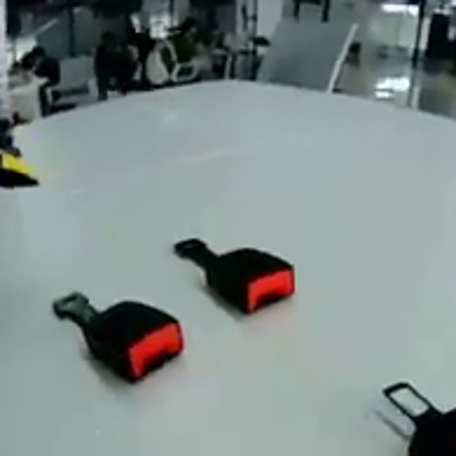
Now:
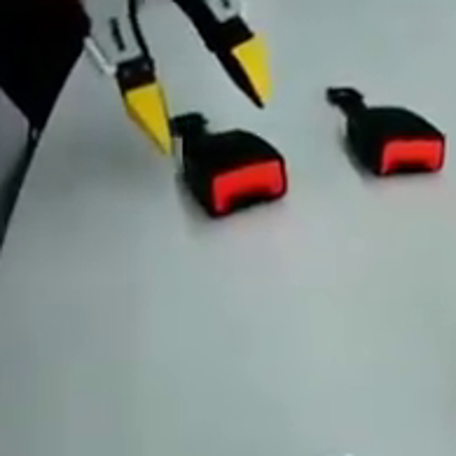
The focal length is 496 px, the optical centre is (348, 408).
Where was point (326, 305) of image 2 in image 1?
[252, 425]
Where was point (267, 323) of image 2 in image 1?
[214, 453]
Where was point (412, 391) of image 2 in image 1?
out of view
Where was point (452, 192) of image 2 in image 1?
[310, 307]
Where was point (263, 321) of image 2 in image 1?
[210, 452]
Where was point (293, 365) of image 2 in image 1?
out of view
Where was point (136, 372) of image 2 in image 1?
out of view
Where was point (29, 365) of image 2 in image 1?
out of view
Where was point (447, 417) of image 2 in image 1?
out of view
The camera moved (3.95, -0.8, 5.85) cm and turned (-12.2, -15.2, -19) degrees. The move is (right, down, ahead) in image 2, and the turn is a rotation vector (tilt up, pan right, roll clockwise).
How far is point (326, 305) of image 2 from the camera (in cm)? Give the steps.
In image 1: (252, 425)
Lens distortion: small
Without the rotation = (252, 425) rotated by (12.2, 15.2, 19) degrees = (400, 310)
Shift in x = 400 - 326 = 74 px
Pixels from centre = 400 - 348 = 52 px
Depth = (focal length · move right - pixels from centre · move ahead) / shift = (496 · 3.95 - 52 · 5.85) / 74 = (1959.2 - 304.2) / 74 = 1655 / 74 = 22.4 cm
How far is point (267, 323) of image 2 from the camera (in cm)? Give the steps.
In image 1: (214, 453)
Lens distortion: small
Without the rotation = (214, 453) rotated by (12.2, 15.2, 19) degrees = (356, 325)
Shift in x = 356 - 267 = 89 px
Pixels from centre = 356 - 348 = 8 px
Depth = (focal length · move right - pixels from centre · move ahead) / shift = (496 · 3.95 - 8 · 5.85) / 89 = (1959.2 - 46.8) / 89 = 1912.4 / 89 = 21.5 cm
